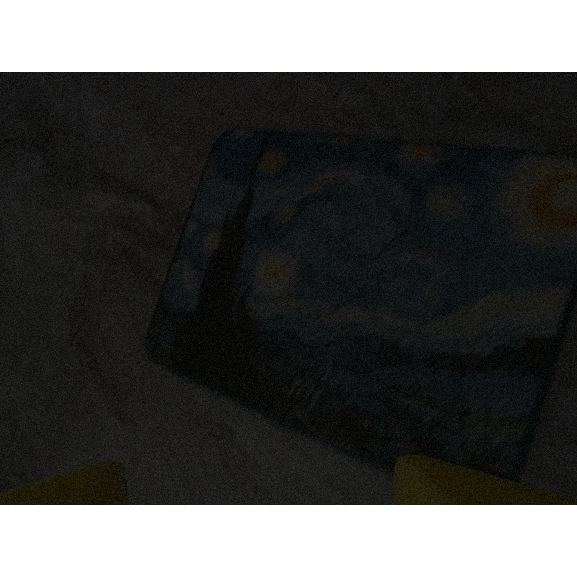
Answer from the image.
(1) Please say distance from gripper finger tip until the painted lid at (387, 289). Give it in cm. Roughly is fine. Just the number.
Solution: 11
